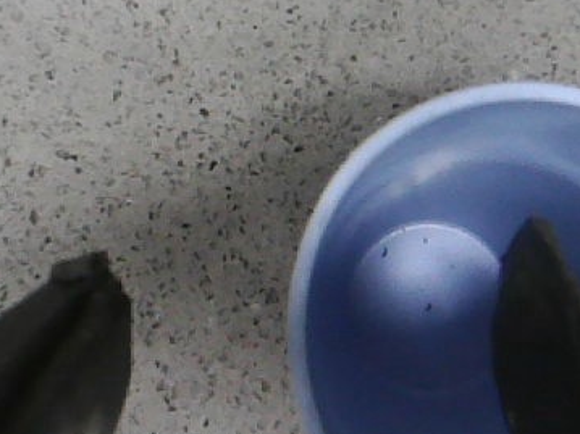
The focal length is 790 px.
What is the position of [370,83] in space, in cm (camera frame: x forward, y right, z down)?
(23.7, 2.4, -4.1)

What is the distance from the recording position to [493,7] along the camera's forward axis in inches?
9.38

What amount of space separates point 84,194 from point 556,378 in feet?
0.546

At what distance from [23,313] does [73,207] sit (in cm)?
14.3

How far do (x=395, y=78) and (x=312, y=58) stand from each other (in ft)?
0.085

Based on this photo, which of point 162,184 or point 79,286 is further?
point 162,184

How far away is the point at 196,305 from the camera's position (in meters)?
0.231

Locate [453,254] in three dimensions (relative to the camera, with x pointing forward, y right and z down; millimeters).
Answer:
(229, 47, 11)

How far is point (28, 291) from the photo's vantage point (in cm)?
23.2

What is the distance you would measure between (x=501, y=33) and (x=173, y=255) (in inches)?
4.70

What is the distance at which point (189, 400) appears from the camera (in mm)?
228

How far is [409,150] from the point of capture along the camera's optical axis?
0.144m

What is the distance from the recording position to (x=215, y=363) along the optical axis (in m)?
0.229

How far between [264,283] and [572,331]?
0.142m

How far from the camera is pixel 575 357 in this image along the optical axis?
0.095 metres

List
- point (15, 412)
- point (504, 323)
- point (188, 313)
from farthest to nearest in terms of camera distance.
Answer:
1. point (188, 313)
2. point (504, 323)
3. point (15, 412)

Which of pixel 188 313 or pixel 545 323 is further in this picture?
pixel 188 313

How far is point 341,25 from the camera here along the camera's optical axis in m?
0.239

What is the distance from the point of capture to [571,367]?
0.095m

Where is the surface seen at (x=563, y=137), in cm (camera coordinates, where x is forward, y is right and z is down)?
(14.2, 5.0, -1.4)

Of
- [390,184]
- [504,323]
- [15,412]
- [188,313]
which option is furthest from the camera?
[188,313]

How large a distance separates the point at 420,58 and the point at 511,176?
78 millimetres
